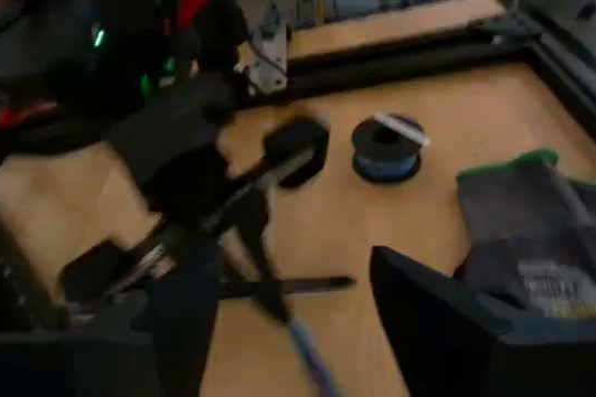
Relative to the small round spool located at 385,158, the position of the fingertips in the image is lower.
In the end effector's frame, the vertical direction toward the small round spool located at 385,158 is down.
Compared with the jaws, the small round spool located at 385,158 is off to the right.
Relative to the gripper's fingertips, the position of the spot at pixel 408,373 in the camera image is lower.
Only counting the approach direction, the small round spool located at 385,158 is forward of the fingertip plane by 226 mm.
